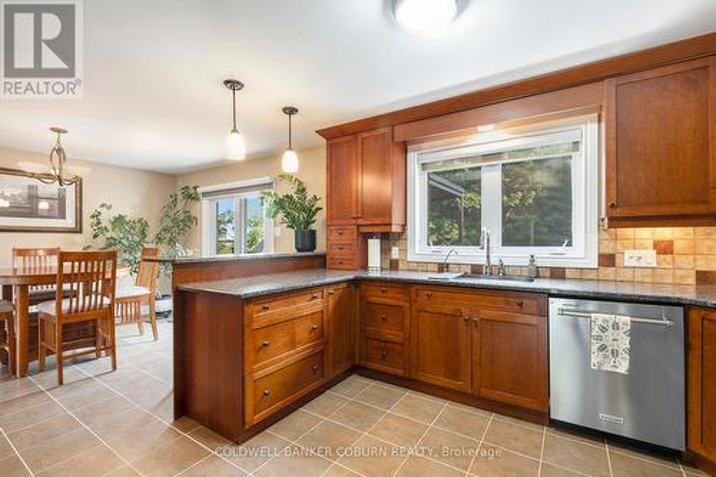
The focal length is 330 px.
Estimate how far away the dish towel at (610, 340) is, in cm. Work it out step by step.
Opposite edges: (611, 314), (611, 372)
Physical size ≈ 32.0 cm
Apparent size = 372 - 314 = 58 px
Depth = focal length * physical size / apparent size = 330 * 32.0 / 58 = 182.1 cm
